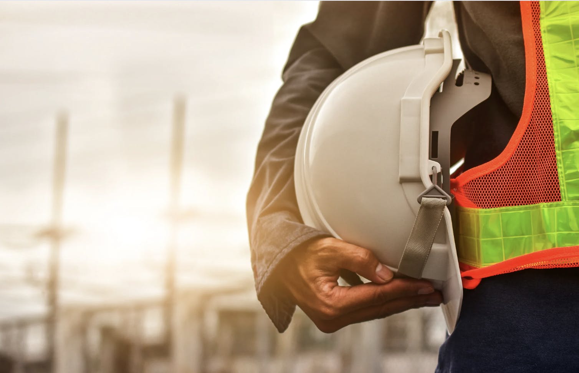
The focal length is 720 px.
Q1. I'm wondering whether the grey strap webbing located at (421, 237) is less wide than 1 cm.
A1. no

Q2. The white hard hat located at (389, 160) length?
A2. Looks like 27.5 cm.

Q3. How long does the strap buckle located at (435, 191) measure from end to end?
A3. Roughly 3.6 cm at its longest.

Q4. I'd like the distance from the camera to the white hard hat located at (389, 160).
A4. It's about 67.9 cm away.

Q5. What depth does the camera see the strap buckle located at (435, 191) at?
A5. About 64.0 cm.

